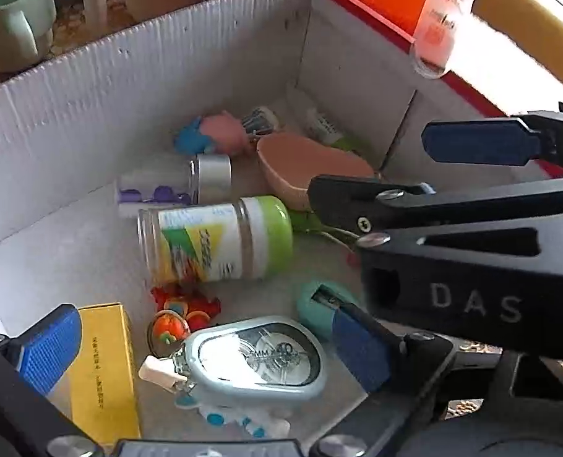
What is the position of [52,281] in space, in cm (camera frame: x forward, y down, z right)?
(24.5, 3.3, -13.2)

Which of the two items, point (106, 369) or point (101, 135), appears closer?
point (106, 369)

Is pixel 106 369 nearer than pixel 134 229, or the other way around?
pixel 106 369

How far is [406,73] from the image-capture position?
26.4cm

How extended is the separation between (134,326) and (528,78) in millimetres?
477

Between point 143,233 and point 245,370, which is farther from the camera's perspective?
point 143,233

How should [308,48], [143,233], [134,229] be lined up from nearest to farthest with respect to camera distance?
1. [143,233]
2. [134,229]
3. [308,48]

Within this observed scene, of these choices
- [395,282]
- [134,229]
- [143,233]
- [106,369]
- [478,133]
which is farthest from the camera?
[134,229]

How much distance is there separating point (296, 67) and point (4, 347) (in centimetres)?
29.4

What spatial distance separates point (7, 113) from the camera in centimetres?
19.3

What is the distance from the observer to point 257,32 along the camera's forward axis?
282 mm

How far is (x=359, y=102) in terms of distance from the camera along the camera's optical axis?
1.019ft

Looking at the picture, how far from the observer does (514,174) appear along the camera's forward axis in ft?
0.792

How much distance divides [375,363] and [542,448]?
0.061 meters

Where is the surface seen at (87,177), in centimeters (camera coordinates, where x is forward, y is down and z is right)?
(26.7, -3.1, -11.9)

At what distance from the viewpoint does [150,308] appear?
24.9cm

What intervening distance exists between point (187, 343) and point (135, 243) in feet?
0.268

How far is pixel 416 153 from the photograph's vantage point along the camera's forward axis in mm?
294

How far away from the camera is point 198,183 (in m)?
0.258

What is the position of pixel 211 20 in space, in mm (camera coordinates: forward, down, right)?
(249, -121, -38)

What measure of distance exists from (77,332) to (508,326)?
0.114 metres

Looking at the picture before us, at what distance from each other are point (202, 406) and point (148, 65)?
18.5 cm

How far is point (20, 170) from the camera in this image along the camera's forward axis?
0.734ft
